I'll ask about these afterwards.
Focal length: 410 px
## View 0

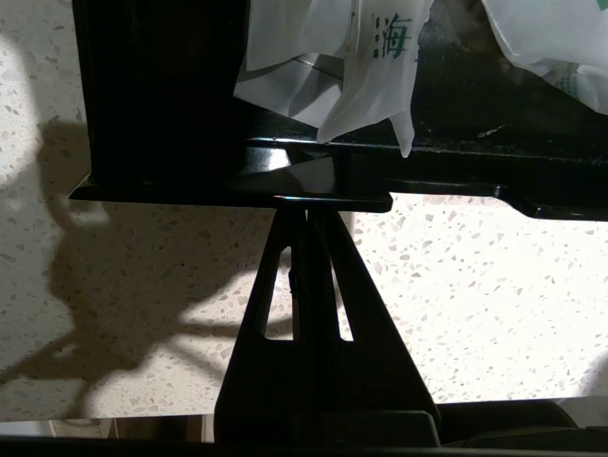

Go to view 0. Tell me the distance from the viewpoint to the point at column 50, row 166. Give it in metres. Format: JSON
{"estimate_m": 0.142}

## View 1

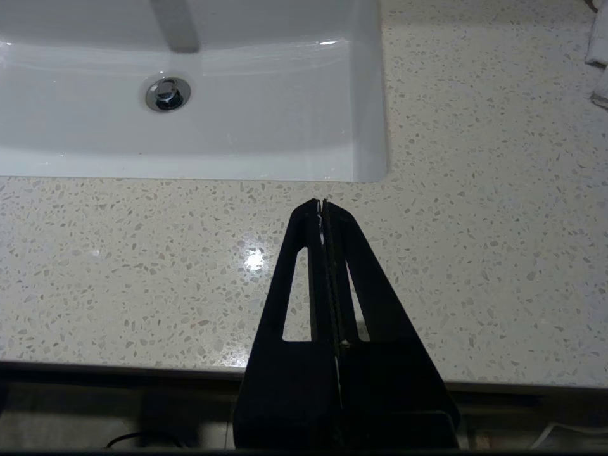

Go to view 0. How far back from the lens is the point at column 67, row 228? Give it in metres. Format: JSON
{"estimate_m": 0.153}

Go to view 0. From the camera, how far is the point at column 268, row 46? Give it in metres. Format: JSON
{"estimate_m": 0.116}

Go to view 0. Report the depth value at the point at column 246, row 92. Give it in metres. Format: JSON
{"estimate_m": 0.138}

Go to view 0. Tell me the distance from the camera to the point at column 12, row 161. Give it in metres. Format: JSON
{"estimate_m": 0.139}

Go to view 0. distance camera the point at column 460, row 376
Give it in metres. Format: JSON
{"estimate_m": 0.231}

